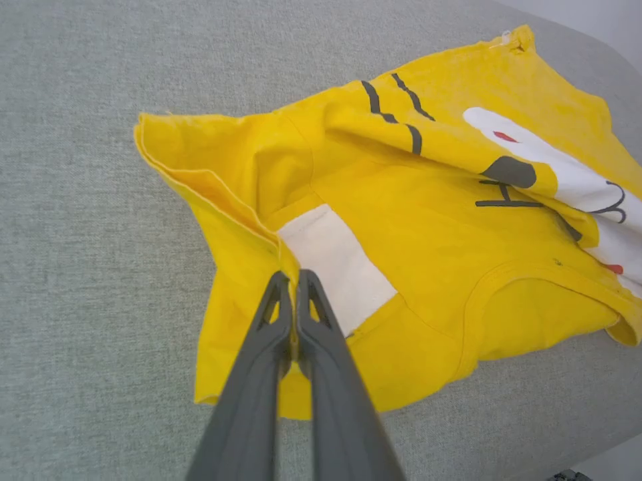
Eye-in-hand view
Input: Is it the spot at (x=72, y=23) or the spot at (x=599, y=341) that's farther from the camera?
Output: spot at (x=599, y=341)
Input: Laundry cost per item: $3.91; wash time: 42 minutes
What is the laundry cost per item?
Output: $3.91
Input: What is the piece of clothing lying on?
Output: The piece of clothing is lying on a plain grey surface.
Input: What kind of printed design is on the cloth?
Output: It has a cartoon-like print with dark grey, white and red shapes.
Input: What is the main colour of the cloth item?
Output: Bright yellow
